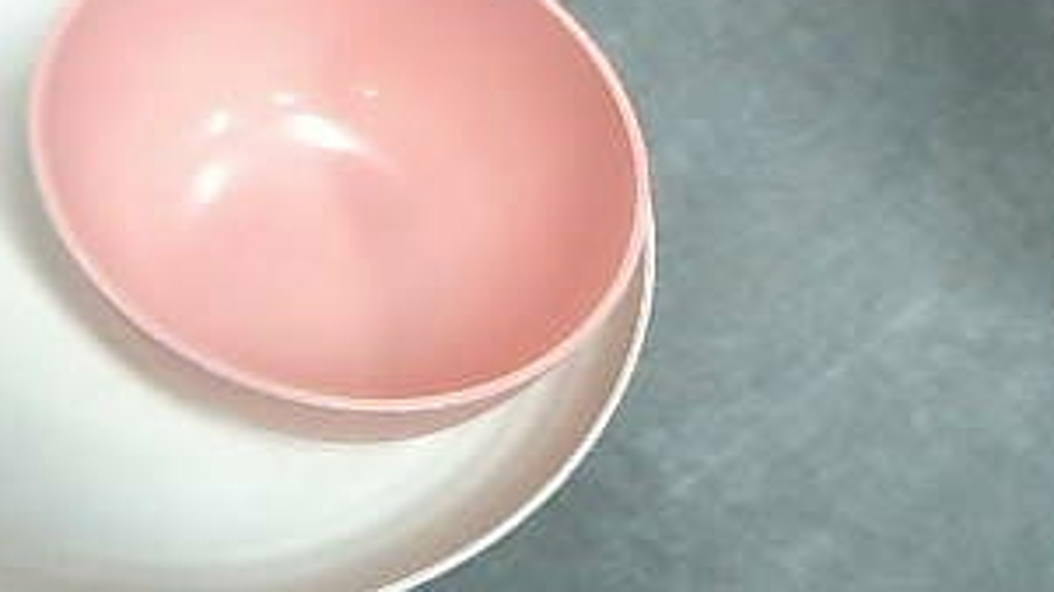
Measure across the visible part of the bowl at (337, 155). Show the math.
Real size ≈ 12.1 cm
Opposite edges: (40, 73), (642, 248)
Apparent size = √((642 − 40)² + (248 − 73)²) = 627 px
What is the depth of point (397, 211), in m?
0.360
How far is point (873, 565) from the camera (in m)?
0.383
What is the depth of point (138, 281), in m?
0.331
